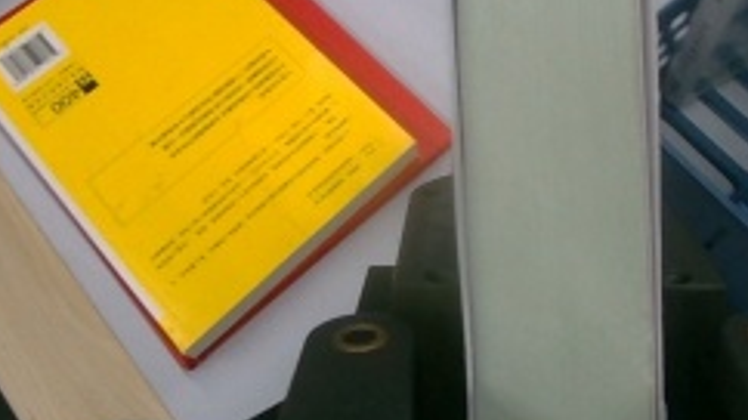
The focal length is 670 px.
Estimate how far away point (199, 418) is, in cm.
31.6
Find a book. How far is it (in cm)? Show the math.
Pixel: (217, 131)
Endpoints: (69, 211), (314, 3)
Span in the image = sqrt((314 - 69)**2 + (211 - 3)**2) = 321 px
Physical span ~ 17.0 cm
Distance from the camera = focal length * physical span / span in the image = 670 * 17.0 / 321 = 35.5 cm
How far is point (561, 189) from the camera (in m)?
0.07
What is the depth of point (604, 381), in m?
0.07
